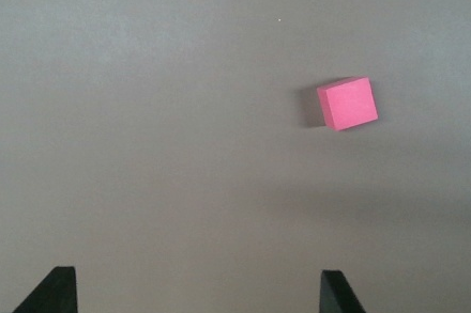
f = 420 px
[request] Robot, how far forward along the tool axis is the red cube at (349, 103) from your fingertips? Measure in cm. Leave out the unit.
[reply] 40.6
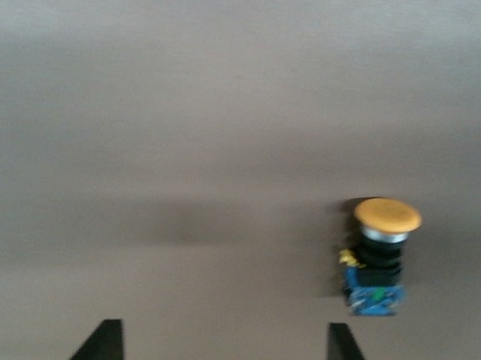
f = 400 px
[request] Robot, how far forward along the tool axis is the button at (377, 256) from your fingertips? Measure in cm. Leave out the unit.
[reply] 9.3
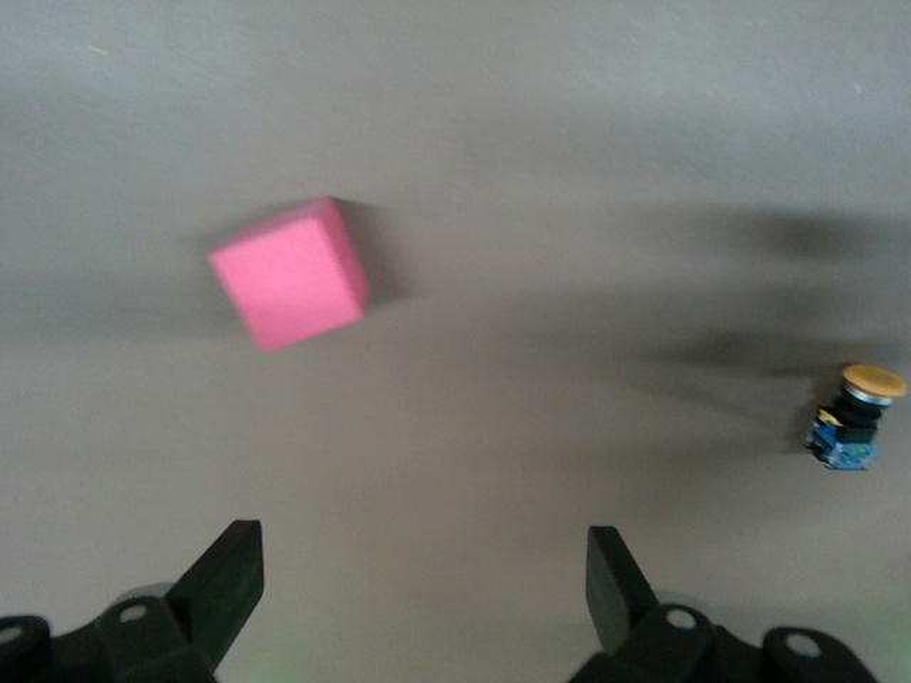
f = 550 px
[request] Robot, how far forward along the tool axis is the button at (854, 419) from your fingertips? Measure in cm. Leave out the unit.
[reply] 23.6
